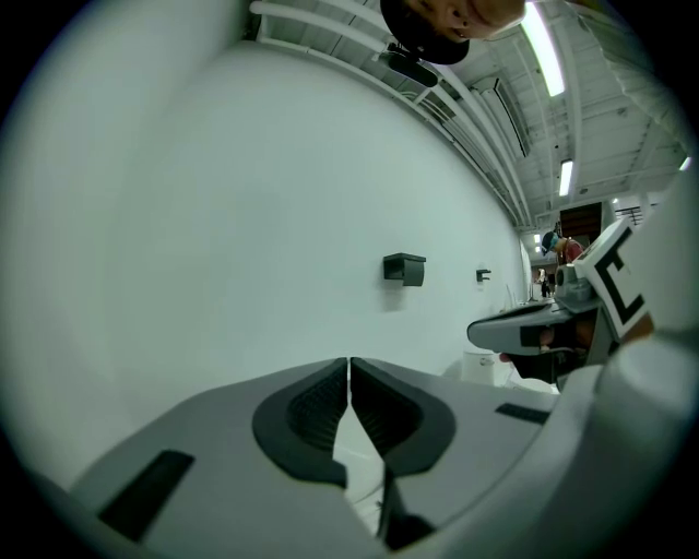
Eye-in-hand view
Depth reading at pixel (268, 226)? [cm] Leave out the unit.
49.9
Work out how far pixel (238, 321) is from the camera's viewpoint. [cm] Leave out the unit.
43.8
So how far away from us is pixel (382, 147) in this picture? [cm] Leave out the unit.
80.4
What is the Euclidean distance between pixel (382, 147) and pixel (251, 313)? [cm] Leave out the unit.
106.7
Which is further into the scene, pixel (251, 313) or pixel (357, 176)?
pixel (357, 176)
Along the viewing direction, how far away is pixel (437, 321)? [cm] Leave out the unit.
88.5
